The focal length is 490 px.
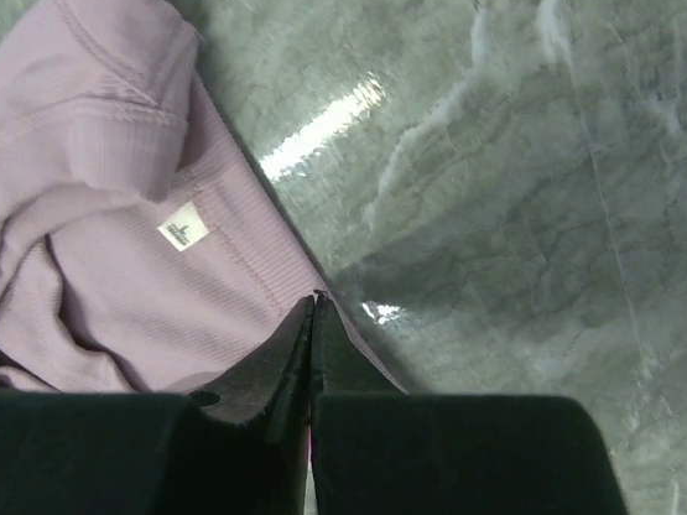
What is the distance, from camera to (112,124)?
0.422ft

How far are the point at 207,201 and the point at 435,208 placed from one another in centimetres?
7.2

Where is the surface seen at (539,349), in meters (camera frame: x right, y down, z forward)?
(0.056, 0.026, 0.141)

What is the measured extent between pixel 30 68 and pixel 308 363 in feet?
0.404

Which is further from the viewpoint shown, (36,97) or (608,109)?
(36,97)

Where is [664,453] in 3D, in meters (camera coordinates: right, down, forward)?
(0.092, 0.056, 0.140)

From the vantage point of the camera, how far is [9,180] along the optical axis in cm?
16.2

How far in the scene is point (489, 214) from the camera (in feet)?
0.426

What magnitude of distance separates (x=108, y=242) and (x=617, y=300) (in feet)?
0.552

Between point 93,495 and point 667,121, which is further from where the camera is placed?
point 667,121

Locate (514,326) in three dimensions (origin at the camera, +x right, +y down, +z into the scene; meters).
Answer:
(0.049, 0.020, 0.141)

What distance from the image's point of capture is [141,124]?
5.08 inches

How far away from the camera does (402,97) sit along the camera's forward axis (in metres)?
0.125

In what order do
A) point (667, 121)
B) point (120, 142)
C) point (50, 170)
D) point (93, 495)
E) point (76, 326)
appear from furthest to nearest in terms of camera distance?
point (76, 326)
point (50, 170)
point (120, 142)
point (667, 121)
point (93, 495)

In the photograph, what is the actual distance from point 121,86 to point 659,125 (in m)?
0.132

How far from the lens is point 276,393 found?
79 mm

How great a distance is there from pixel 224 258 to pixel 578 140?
11.1cm

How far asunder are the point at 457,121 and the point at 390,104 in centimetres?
1.8

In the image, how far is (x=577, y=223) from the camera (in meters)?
0.123

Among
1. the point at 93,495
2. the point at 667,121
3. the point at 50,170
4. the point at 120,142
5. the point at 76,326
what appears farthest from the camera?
the point at 76,326

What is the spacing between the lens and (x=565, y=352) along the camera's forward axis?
0.138 m

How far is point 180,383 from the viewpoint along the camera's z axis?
201mm
